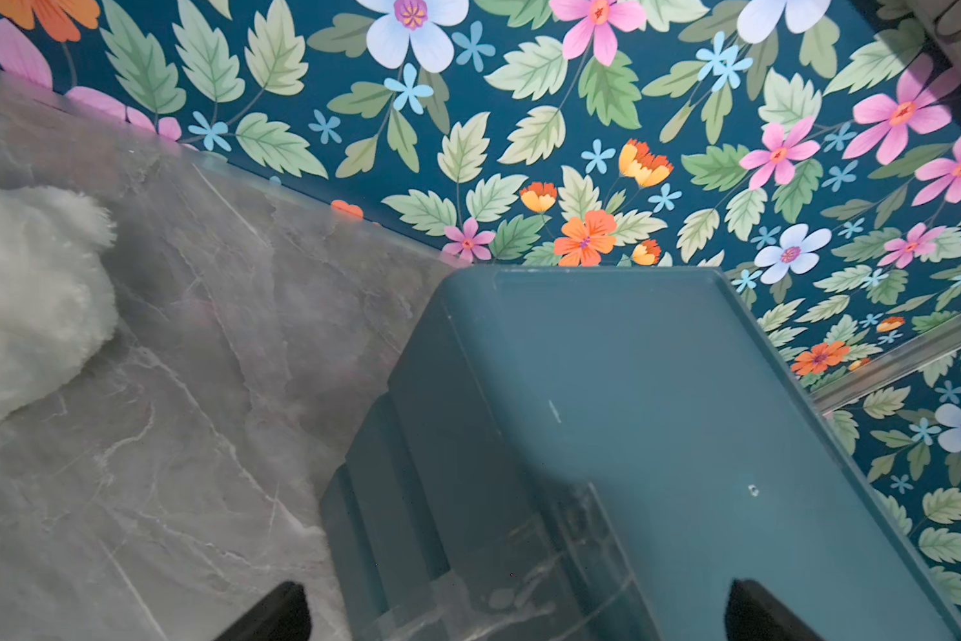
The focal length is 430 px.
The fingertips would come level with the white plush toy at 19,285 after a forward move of 112 millimetres.
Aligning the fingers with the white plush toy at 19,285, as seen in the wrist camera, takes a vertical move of 32 millimetres up.
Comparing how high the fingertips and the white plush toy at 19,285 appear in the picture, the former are lower.
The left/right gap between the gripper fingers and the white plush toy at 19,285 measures 213 millimetres left.
